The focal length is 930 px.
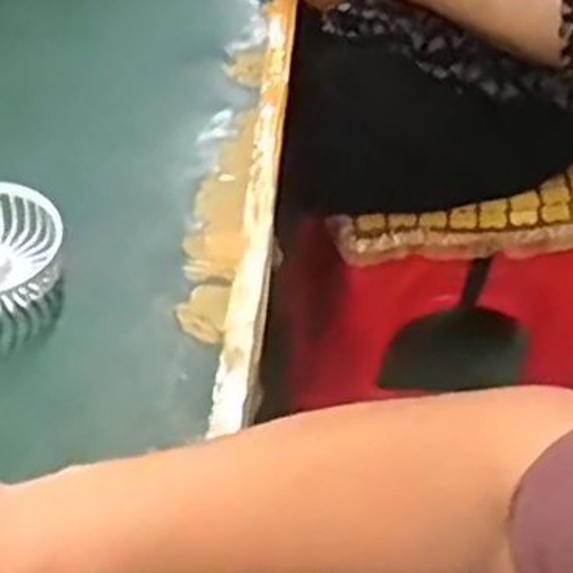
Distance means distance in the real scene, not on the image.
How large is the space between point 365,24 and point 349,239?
0.23 m

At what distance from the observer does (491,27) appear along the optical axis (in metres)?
0.76

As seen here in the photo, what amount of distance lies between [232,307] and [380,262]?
0.50m

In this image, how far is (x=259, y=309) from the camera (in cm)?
53.0

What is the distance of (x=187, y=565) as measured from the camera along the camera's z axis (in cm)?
38.0

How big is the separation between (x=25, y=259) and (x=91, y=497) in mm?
208

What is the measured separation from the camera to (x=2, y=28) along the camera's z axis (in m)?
0.80

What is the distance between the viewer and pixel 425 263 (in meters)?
1.02

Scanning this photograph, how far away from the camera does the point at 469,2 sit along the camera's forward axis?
2.494 ft

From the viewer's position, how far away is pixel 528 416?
1.166ft

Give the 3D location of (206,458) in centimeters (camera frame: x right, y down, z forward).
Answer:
(-3.3, 7.1, 38.4)

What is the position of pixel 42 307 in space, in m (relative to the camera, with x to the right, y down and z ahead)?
(-0.138, 0.012, 0.531)

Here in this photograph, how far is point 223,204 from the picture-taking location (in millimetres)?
602

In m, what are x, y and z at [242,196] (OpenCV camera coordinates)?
(-0.028, -0.058, 0.600)

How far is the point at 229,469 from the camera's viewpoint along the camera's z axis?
0.38 m
